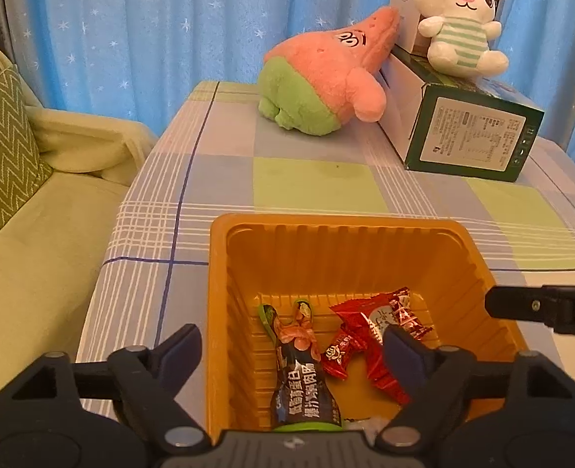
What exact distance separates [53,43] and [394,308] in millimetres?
1187

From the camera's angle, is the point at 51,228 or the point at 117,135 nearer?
the point at 51,228

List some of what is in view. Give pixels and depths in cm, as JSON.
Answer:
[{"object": "dark blue-and-green packet", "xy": [303, 383], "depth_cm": 22.4}, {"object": "orange plastic tray", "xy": [343, 230], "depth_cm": 28.3}, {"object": "white rabbit plush", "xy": [457, 11], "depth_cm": 37.4}, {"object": "green carton", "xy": [472, 135], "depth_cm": 44.5}, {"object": "pink-and-green plush star", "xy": [323, 76], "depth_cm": 45.1}]

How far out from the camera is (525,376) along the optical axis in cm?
7.2

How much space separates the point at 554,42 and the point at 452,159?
50.9cm

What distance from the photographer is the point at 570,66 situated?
0.577 metres

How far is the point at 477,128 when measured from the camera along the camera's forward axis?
437 mm

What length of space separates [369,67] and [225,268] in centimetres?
40.1

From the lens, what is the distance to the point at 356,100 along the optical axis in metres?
0.446

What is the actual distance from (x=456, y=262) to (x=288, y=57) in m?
0.346

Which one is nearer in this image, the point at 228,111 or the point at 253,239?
the point at 253,239

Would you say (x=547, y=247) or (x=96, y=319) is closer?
(x=96, y=319)

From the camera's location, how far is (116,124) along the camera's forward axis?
33.95 inches

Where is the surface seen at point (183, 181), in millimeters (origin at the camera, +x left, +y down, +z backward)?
(117, -59, -402)

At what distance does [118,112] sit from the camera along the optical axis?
1.031m

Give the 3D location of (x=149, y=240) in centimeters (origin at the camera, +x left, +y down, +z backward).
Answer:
(13.1, 0.6, -33.5)

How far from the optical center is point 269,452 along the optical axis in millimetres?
55

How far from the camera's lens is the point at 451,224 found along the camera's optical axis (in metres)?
0.303
